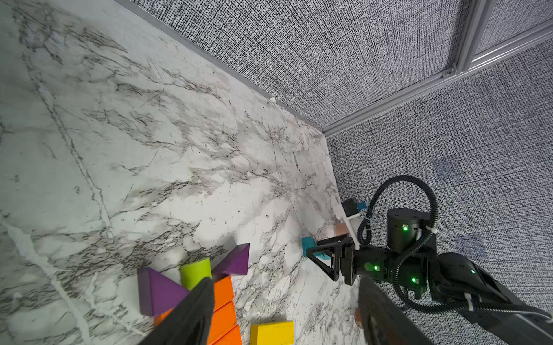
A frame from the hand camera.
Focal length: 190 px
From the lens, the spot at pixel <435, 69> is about 0.589 metres away.
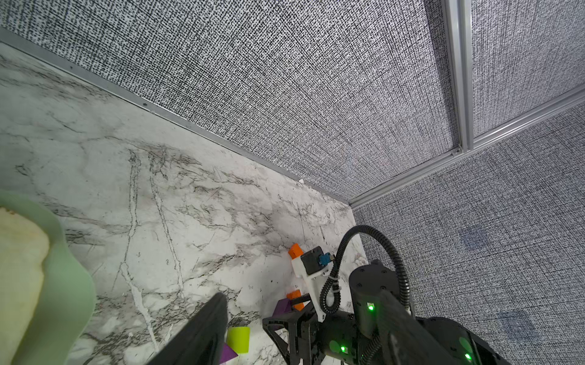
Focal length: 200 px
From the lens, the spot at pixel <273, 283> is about 0.395 metres away.
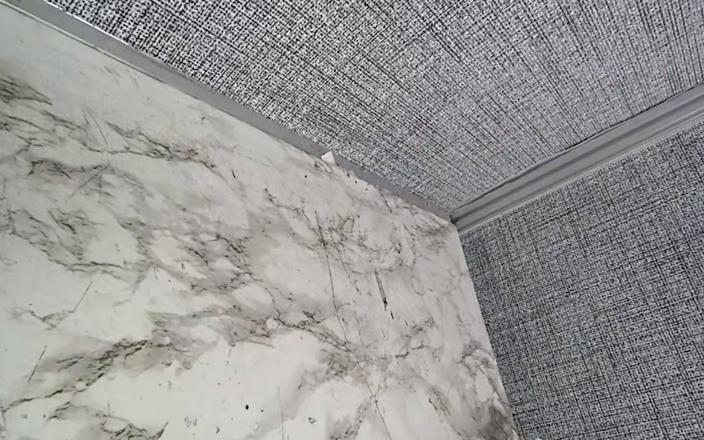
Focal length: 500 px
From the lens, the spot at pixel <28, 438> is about 0.247 metres away.
